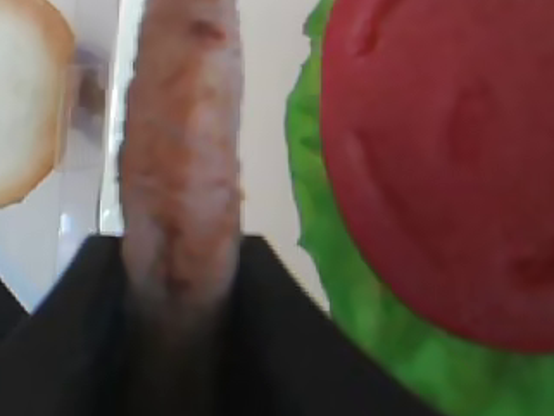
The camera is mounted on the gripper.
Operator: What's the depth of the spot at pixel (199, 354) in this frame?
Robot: 4.2 inches
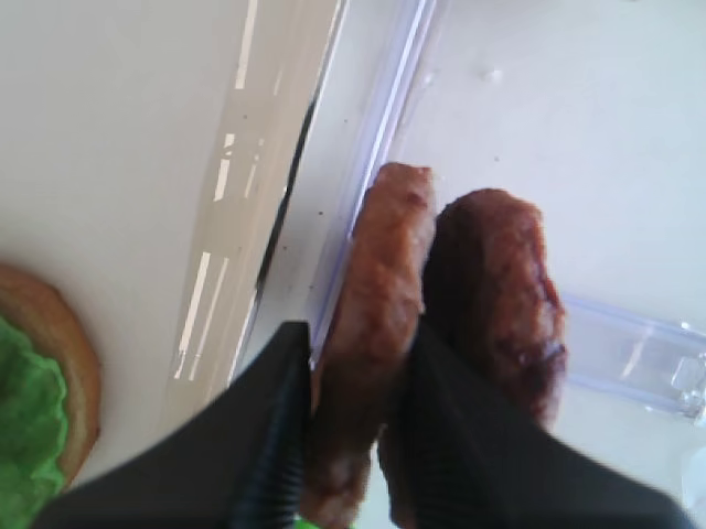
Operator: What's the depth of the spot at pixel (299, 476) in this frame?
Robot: 4.1 inches
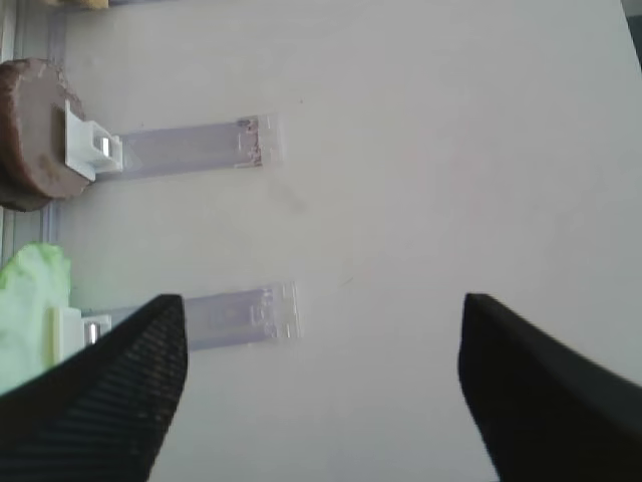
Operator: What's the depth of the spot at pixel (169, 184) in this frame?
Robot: 14.0 inches
